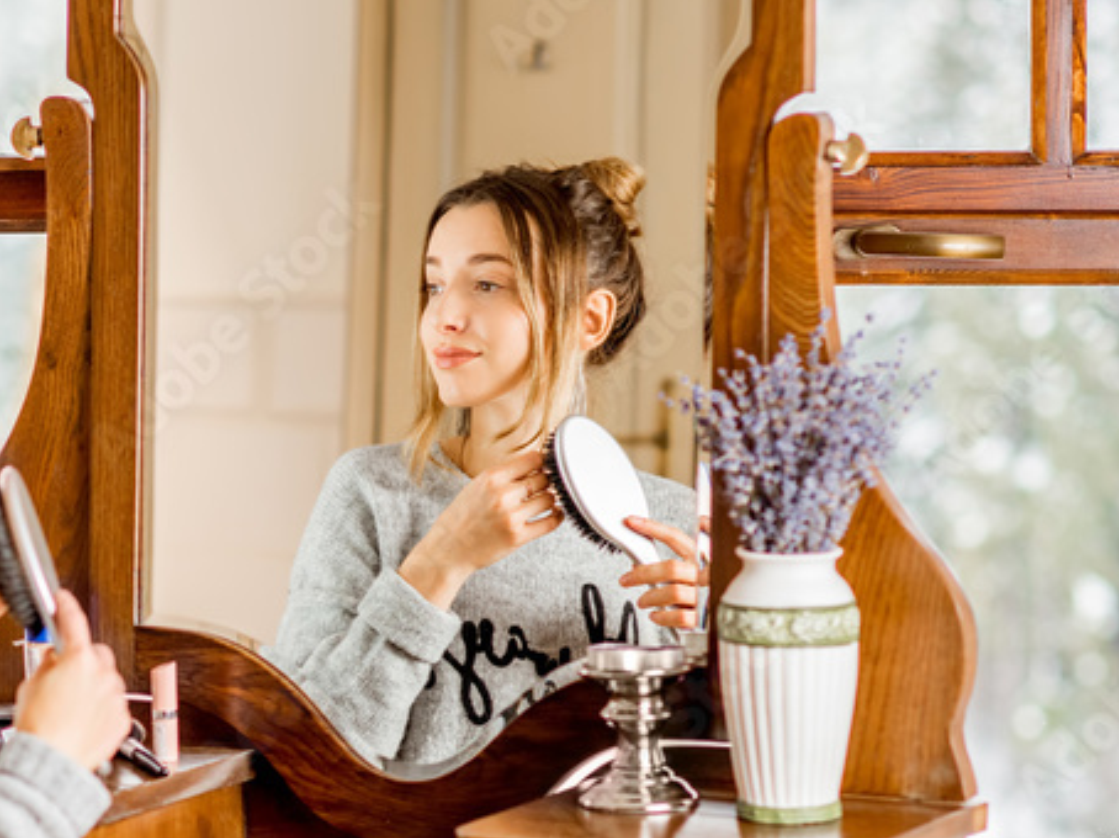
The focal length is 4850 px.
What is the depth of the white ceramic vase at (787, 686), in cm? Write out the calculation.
Edges: (787, 553), (787, 825)
Physical size ≈ 21.3 cm
Apparent size = 825 - 553 = 272 px
Distance from the camera = focal length * physical size / apparent size = 4850 * 21.3 / 272 = 379.8 cm
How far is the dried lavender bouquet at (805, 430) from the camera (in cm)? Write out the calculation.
Edges: (683, 387), (929, 386)
Physical size ≈ 19.4 cm
Apparent size = sqrt((929 - 683)^2 + (387 - 386)^2) = 246 px
Distance from the camera = focal length * physical size / apparent size = 4850 * 19.4 / 246 = 382.5 cm
